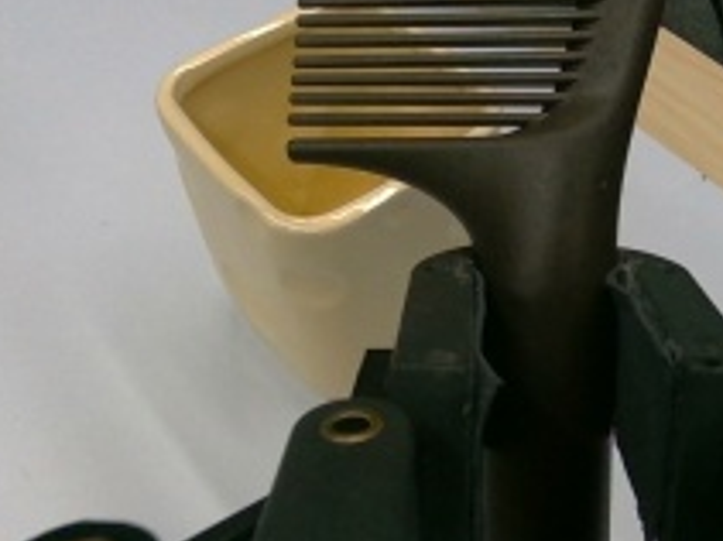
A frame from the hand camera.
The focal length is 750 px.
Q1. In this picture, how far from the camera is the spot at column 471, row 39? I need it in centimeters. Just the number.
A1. 8.9

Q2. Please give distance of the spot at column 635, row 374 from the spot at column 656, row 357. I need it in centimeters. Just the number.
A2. 0.8

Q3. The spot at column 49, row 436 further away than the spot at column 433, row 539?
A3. Yep.

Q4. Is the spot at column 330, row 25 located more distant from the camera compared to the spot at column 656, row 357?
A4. Yep.

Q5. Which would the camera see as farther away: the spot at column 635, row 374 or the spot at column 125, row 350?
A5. spot at column 125, row 350

